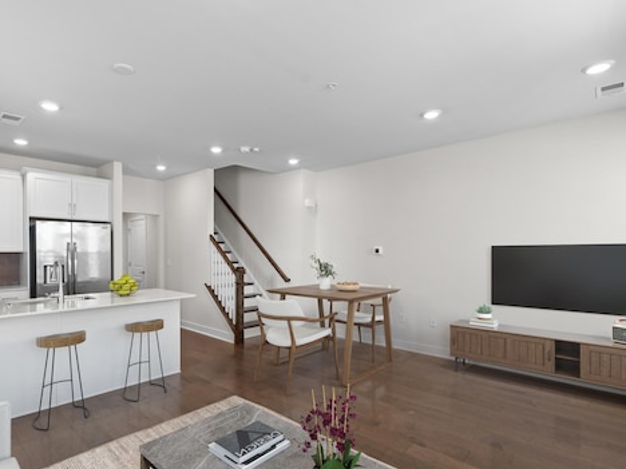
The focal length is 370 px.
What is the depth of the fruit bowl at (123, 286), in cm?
393.8
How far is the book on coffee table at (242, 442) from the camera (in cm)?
180.2
